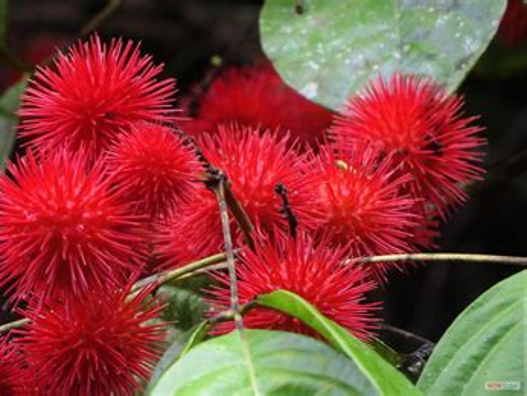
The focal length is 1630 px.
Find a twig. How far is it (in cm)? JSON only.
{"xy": [229, 253], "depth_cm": 43.8}
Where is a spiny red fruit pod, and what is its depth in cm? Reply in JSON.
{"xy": [55, 229], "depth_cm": 44.2}
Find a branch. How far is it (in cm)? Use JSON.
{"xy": [22, 323], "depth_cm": 46.9}
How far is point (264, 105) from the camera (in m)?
0.591
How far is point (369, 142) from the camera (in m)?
0.505
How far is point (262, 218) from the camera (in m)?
0.477
